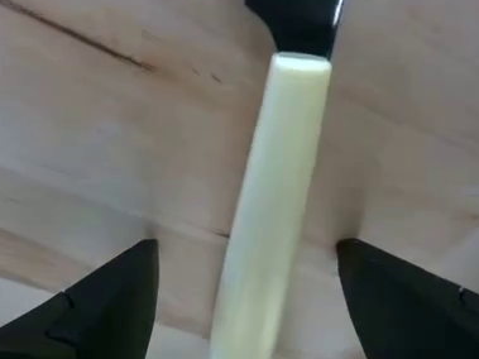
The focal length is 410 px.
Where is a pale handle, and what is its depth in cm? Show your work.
Pixel: (268, 219)
Endpoints: (235, 216), (299, 230)
Span in pixels = √((299 - 235)² + (230 - 216)²) = 66 px
Physical span ≈ 1.4 cm
Depth = focal length · physical span / span in pixels = 410 · 1.4 / 66 = 8.7 cm
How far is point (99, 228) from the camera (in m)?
0.100
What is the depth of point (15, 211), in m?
0.098
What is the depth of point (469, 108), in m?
0.076
